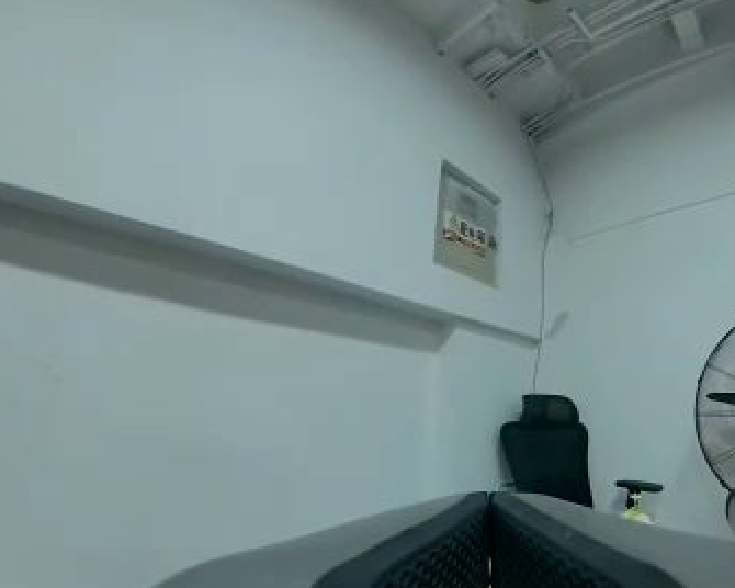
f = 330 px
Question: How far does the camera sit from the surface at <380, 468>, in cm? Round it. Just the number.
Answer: 125

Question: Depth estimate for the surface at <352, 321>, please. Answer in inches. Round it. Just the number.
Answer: 53

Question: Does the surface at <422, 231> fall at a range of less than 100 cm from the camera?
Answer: Nope.

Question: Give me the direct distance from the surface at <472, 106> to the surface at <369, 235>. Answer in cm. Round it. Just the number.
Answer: 126

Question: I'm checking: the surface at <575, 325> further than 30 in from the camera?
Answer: Yep.

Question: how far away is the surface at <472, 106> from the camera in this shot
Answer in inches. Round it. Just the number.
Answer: 73

